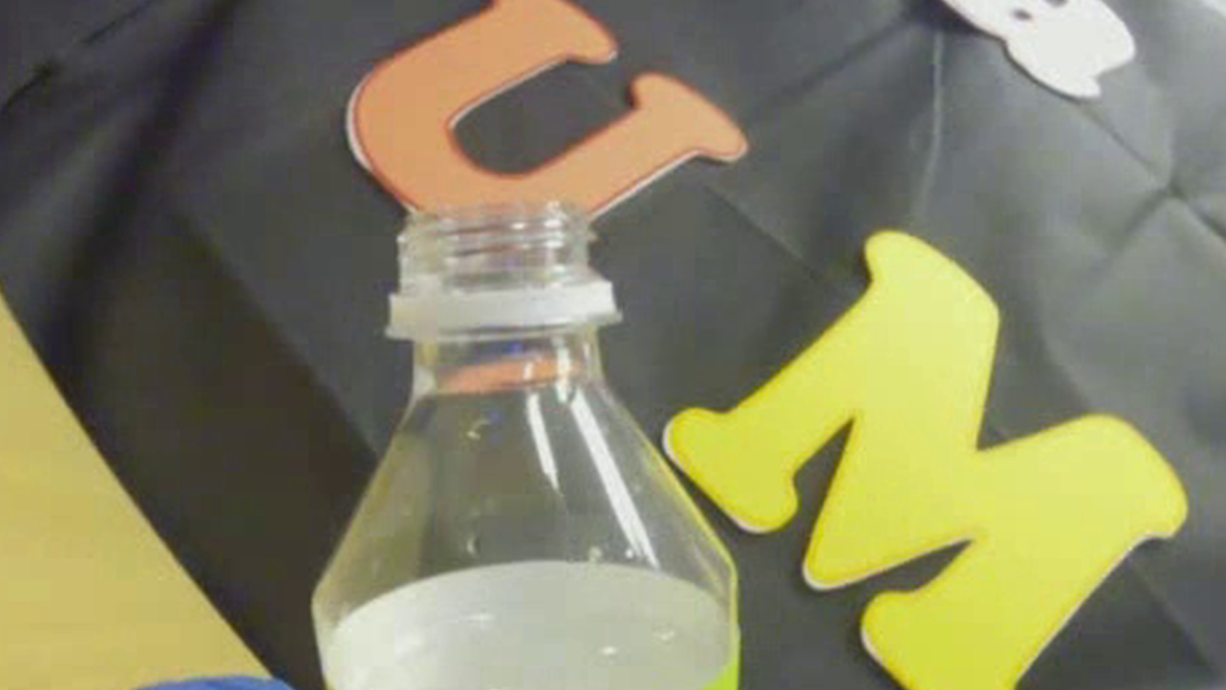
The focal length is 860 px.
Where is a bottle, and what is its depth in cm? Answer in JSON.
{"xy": [524, 594], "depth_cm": 10.8}
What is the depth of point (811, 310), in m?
0.67
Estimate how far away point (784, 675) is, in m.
0.56
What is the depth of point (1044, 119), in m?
0.74
